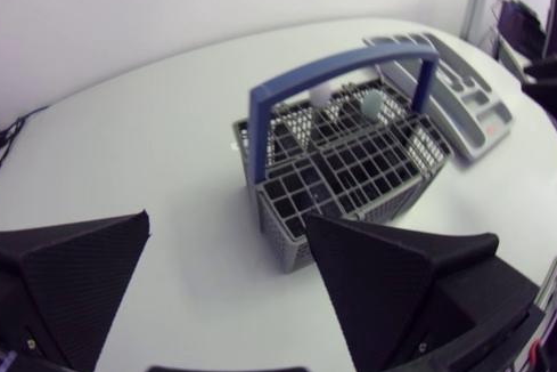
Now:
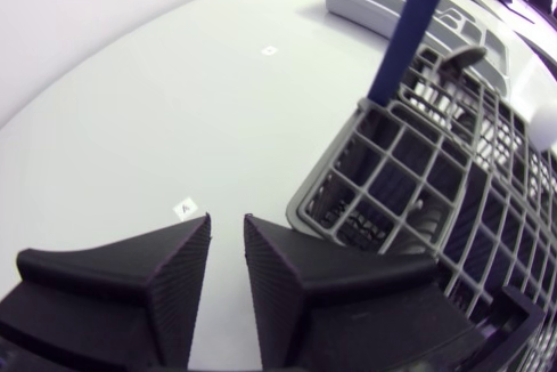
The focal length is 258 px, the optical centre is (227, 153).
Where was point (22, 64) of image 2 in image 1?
[152, 38]
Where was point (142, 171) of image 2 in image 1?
[220, 123]
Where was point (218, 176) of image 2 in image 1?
hidden
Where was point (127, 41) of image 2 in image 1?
[229, 47]
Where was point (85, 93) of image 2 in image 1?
[195, 72]
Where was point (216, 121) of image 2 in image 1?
hidden
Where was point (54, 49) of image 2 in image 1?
[177, 36]
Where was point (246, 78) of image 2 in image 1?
hidden
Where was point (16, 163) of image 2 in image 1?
[134, 99]
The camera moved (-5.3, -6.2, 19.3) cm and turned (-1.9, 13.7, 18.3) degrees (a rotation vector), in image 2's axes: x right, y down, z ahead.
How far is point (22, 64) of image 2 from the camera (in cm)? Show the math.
Same point in image 1: (152, 38)
Lens distortion: too large to triangulate
Depth by eye: about 33.0 cm
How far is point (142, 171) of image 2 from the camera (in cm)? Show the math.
Same point in image 1: (220, 123)
Lens distortion: small
With the camera's turn undone = (220, 123) rotated by (1.9, -13.7, -18.3) degrees = (146, 127)
Parallax in y = 127 - 171 = -44 px
Pixels from centre = 127 - 153 = -26 px
Depth = (focal length * move down - pixels from centre * move ahead) / parallax = (258 * (-6.2) - (-26) * 19.3) / (-44) = (-1599.6 - (-501.8)) / (-44) = -1097.8 / (-44) = 24.9 cm
